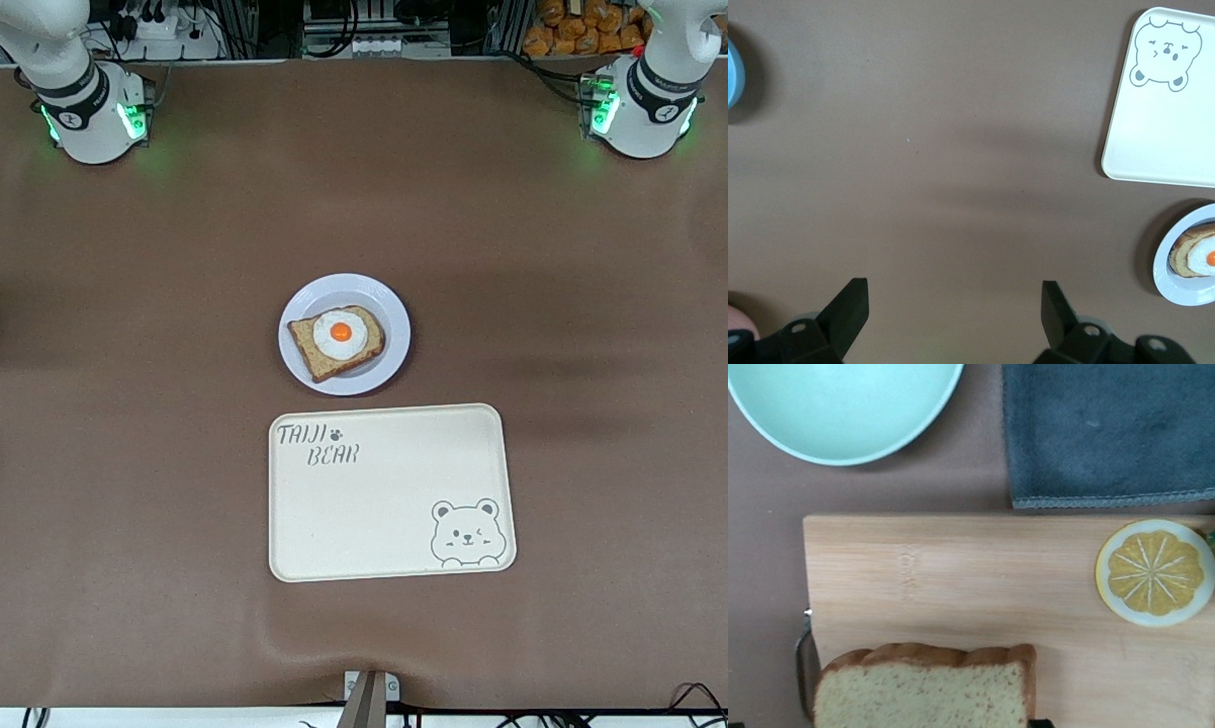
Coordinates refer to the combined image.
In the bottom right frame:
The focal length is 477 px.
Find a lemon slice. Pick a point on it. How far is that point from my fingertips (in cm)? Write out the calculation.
Where the fingertips would meet: at (888, 727), depth ≈ 16.4 cm
Lemon slice: at (1154, 571), depth ≈ 24.8 cm
Ahead = object depth − fingertip depth = 24.8 − 16.4 = 8.4 cm
Right of the fingertips ≈ 13.4 cm
Down from the fingertips ≈ -5.1 cm
Straight-line distance = √(ahead² + right² + down²) = √(8.4² + 13.4² + (-5.1)²) = 16.6 cm
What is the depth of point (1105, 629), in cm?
26.4
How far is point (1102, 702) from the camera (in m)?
0.27
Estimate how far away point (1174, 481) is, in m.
0.25
